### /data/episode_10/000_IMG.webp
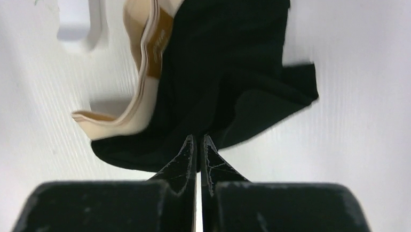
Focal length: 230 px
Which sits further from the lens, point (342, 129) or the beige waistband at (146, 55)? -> point (342, 129)
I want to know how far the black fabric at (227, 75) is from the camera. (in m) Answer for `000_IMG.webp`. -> about 0.203 m
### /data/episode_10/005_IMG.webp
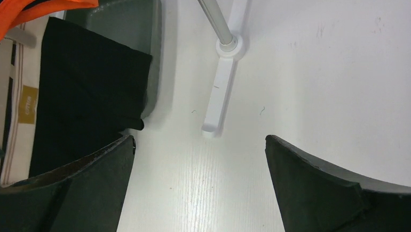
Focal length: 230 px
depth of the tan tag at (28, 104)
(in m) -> about 0.338 m
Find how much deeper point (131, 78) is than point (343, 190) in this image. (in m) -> about 0.356 m
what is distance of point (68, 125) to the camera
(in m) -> about 0.391 m
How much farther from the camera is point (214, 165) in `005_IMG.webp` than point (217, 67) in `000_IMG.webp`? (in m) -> 0.235 m
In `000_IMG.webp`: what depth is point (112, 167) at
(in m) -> about 0.261 m
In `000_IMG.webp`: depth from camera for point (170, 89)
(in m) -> about 0.215 m
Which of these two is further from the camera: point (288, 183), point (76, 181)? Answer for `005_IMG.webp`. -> point (288, 183)
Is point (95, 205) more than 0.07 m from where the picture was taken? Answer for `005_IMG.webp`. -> yes
